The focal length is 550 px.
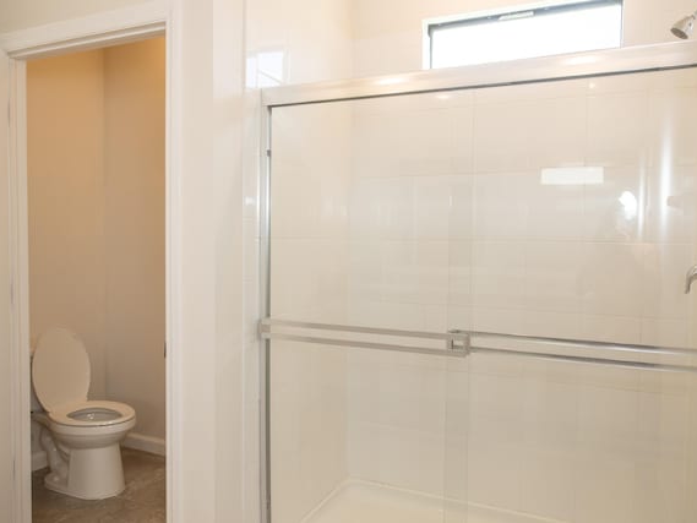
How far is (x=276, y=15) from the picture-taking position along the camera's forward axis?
2030 millimetres

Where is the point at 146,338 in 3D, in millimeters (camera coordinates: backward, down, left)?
(-3287, 464, 1215)

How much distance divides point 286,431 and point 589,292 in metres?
1.22

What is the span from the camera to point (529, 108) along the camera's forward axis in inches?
71.8

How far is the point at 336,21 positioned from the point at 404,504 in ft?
7.10

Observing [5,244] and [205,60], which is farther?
[5,244]

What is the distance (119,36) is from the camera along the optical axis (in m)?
1.91

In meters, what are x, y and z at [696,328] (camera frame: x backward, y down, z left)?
(-1.65, 0.20, -1.03)

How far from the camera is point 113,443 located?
2.75 meters

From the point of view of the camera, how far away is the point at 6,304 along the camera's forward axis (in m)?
2.13

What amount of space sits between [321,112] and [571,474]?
1.65 meters

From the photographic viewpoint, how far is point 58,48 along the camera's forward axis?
2.04 metres

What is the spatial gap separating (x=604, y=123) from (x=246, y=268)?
49.6 inches

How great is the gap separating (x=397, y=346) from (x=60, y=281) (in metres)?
2.19

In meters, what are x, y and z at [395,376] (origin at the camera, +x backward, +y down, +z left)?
(-2.26, 0.47, -0.19)

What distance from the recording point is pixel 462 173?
1962mm

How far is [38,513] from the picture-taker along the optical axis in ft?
8.50

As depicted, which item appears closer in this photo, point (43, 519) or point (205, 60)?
point (205, 60)

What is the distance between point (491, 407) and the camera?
2114mm

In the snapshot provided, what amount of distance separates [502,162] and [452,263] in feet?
1.30

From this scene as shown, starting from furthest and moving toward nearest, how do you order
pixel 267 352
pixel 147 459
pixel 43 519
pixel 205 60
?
1. pixel 147 459
2. pixel 43 519
3. pixel 267 352
4. pixel 205 60

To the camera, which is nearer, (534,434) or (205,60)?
(205,60)

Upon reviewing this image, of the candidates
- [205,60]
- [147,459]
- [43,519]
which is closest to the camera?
[205,60]
